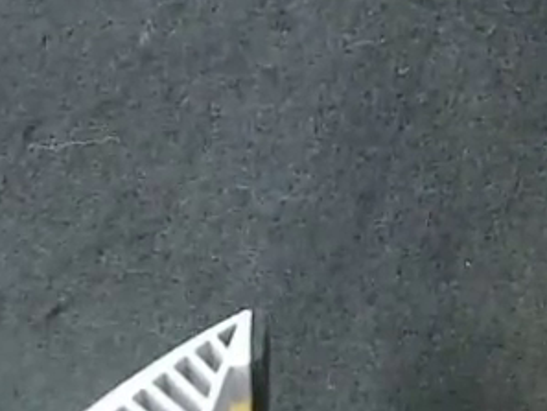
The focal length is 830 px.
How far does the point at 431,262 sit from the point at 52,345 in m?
0.080

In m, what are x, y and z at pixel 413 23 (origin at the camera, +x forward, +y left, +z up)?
(0.191, -0.032, 0.042)

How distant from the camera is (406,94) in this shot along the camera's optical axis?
0.185m

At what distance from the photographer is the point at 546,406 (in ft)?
0.529

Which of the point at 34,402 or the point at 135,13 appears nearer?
the point at 34,402

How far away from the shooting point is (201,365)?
0.116 metres

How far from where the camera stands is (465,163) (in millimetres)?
179

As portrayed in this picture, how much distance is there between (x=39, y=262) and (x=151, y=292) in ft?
0.083

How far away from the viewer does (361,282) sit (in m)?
0.172

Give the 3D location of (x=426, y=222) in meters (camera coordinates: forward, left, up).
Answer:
(0.175, -0.033, -0.004)

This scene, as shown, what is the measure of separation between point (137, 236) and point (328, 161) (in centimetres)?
4.4

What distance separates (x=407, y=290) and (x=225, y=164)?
0.048 meters

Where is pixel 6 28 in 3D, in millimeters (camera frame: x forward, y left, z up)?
(199, 62, 41)

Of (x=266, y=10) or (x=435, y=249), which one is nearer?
(x=435, y=249)

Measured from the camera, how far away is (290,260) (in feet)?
0.575

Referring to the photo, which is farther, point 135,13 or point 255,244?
point 135,13

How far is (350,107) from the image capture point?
185mm

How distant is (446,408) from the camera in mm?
163

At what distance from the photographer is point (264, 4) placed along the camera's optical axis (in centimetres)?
19.6

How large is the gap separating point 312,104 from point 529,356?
7.2cm
